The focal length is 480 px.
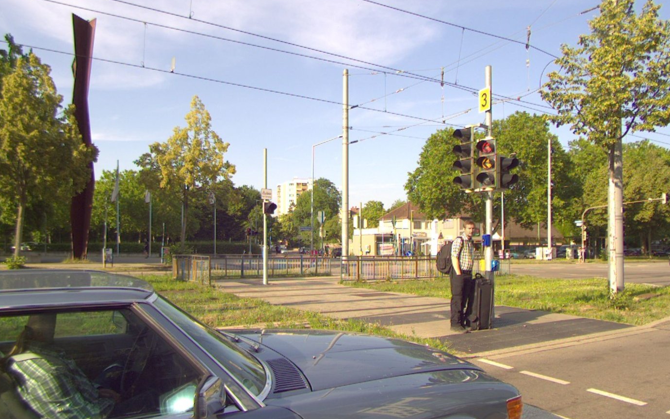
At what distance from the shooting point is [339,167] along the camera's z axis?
21.9 metres

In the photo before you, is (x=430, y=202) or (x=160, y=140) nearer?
(x=160, y=140)

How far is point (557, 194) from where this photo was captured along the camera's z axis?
2435 inches

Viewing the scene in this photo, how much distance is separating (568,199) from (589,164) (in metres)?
16.5

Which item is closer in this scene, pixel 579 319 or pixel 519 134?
pixel 579 319

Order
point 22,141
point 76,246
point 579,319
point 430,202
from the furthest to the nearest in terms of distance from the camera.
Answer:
point 430,202 → point 76,246 → point 22,141 → point 579,319

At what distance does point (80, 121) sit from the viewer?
35.1 meters

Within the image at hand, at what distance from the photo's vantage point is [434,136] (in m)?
55.6

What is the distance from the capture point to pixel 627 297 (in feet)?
39.3

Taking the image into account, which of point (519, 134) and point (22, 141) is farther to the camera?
point (519, 134)

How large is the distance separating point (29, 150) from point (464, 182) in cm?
2279

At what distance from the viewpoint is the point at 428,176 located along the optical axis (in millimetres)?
54824

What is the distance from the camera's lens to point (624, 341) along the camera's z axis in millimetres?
7251

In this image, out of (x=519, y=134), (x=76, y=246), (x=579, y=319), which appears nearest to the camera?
(x=579, y=319)

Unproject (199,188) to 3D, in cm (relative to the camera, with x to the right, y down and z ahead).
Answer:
(-930, -138, 3207)

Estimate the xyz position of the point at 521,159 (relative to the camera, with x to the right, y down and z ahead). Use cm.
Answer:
(2179, -555, 5906)

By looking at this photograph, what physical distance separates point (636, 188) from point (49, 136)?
56.9 meters

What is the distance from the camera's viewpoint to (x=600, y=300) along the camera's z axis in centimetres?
1078

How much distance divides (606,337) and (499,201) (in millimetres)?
53448

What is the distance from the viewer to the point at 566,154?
61.2 m

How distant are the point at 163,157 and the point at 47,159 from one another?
20.8 ft

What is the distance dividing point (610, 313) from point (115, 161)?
50.1 meters

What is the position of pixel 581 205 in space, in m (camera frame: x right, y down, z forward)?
(27.63, -0.37, 56.98)
